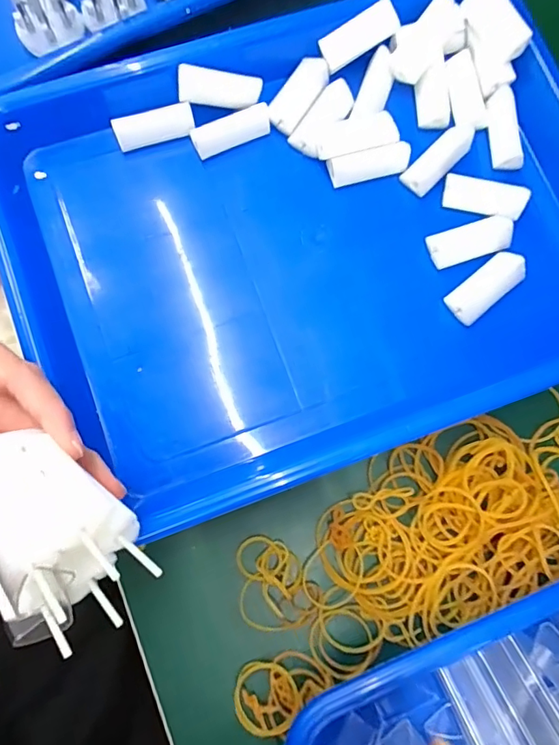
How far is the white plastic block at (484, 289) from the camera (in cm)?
27.3
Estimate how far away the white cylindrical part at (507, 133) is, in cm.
29.3
